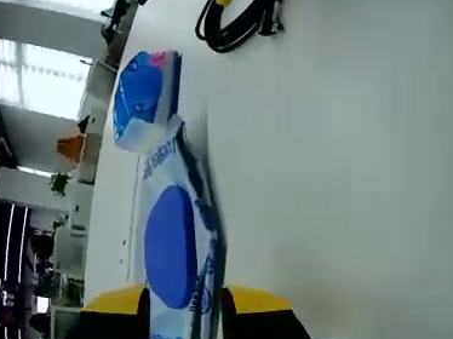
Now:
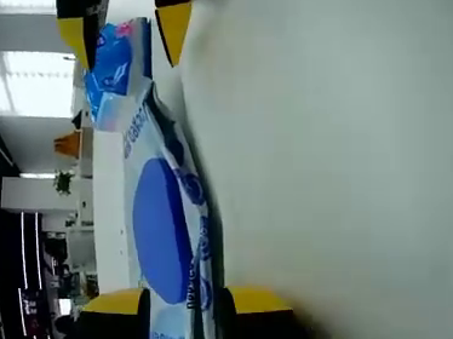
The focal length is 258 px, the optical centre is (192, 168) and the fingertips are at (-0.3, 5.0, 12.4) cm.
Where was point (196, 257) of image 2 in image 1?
[202, 271]
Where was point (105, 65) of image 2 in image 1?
[137, 91]
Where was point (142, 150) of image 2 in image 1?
[163, 176]
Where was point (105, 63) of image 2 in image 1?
[138, 88]
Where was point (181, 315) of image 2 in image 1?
[181, 318]
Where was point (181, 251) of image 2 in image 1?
[188, 266]
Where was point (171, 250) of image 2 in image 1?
[179, 264]
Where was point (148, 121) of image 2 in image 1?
[175, 154]
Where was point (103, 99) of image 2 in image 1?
[130, 123]
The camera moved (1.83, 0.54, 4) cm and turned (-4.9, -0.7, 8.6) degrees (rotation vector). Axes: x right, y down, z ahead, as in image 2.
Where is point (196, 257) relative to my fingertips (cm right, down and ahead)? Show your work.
Match in image 1: (202, 271)
Lens distortion: too large to triangulate
Depth ≈ 14.9 cm
Right of the camera ≈ 0.3 cm
Down from the camera ≈ 5.4 cm
Offset = (right, down, depth) - fingertips = (0.3, 5.4, 14.9) - (-0.3, 5.0, 12.4) = (0.6, 0.4, 2.5) cm
Is that point where the fingertips would close? no
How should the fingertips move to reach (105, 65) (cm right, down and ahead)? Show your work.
Match in image 1: (137, 91)
Lens distortion: too large to triangulate
Depth ≈ 27.9 cm
Right of the camera ≈ -10.3 cm
Down from the camera ≈ -12.3 cm
Offset = (right, down, depth) - fingertips = (-10.3, -12.3, 27.9) - (-0.3, 5.0, 12.4) = (-10.0, -17.3, 15.5) cm
Is that point where the fingertips would close? no
